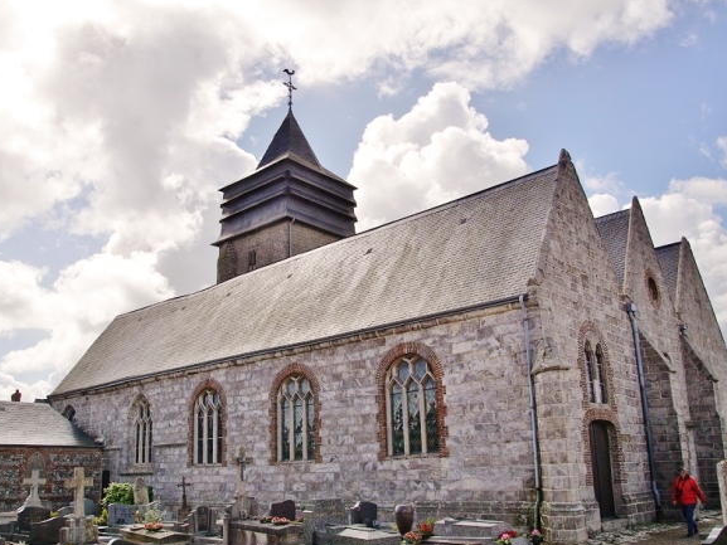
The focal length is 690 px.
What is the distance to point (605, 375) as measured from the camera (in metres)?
17.7

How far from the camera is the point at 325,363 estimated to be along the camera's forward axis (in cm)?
1912

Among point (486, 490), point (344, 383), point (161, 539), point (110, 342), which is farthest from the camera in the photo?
point (110, 342)

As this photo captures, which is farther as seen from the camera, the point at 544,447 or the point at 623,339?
the point at 623,339

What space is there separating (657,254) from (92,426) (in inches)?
904

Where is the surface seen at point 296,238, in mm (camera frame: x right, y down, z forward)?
(-3405, -1733, 35060)

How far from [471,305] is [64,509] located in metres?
12.1

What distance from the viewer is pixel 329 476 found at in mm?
18339

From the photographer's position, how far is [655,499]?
18.0 m

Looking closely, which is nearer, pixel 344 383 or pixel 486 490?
pixel 486 490

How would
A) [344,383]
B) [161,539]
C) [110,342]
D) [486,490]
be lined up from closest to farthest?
[161,539] < [486,490] < [344,383] < [110,342]

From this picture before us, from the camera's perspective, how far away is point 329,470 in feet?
60.3

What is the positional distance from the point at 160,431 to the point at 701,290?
20.8m

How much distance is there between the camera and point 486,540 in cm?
1242

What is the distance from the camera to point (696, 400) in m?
21.7

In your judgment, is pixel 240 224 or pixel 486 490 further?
pixel 240 224

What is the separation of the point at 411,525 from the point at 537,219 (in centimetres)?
815

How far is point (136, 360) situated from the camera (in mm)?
28023

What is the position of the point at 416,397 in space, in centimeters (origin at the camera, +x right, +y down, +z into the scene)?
(130, 308, 1712)

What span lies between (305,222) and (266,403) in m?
16.3

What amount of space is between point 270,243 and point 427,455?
20889 mm

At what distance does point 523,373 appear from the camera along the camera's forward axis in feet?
49.6

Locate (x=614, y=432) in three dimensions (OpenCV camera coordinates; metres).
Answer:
(6.21, 3.97, 17.36)
